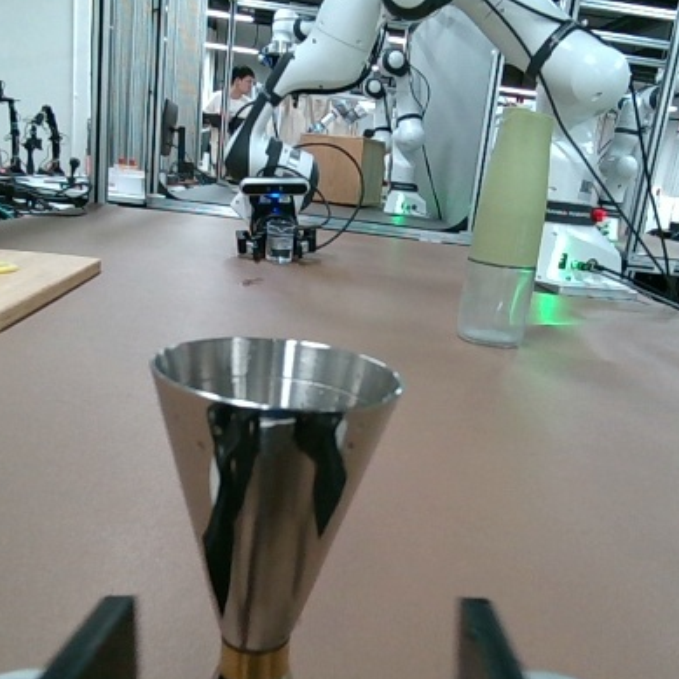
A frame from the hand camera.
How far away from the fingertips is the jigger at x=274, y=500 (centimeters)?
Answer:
That's about 6.3 centimeters.
